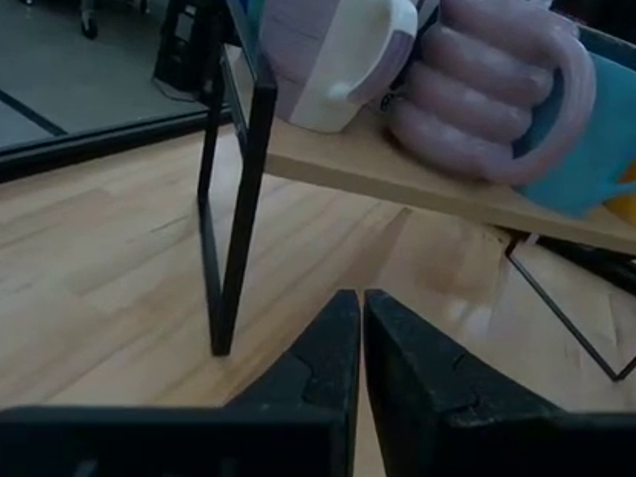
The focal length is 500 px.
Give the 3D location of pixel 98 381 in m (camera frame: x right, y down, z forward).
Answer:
(-0.120, 0.078, 0.271)

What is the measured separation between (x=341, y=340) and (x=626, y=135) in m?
0.299

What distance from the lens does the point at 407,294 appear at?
0.462 meters

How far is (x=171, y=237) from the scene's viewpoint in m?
0.402

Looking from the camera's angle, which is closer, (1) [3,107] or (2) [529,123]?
(2) [529,123]

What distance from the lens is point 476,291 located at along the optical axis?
0.513 metres

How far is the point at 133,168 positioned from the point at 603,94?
15.17 inches

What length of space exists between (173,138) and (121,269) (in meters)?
0.239

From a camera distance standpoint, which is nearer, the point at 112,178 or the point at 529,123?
the point at 529,123

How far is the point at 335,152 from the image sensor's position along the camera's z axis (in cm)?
27.7

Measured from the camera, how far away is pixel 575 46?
0.243 metres

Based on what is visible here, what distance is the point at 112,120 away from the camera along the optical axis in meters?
2.406

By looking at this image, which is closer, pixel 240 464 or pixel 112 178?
pixel 240 464

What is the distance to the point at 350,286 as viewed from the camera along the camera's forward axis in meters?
0.438

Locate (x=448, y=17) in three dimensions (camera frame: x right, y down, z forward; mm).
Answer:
(75, -127, 280)

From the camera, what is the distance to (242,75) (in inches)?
11.55

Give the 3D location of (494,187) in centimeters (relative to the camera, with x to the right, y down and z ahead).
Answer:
(11.8, -3.4, 32.8)

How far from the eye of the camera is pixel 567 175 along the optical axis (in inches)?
12.61

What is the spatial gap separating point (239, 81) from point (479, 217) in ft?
0.545

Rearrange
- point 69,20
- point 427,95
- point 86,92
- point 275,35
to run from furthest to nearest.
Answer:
point 69,20
point 86,92
point 427,95
point 275,35

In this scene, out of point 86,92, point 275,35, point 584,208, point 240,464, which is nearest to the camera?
point 240,464

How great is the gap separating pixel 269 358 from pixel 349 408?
0.279 metres

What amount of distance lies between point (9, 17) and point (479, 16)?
3588mm
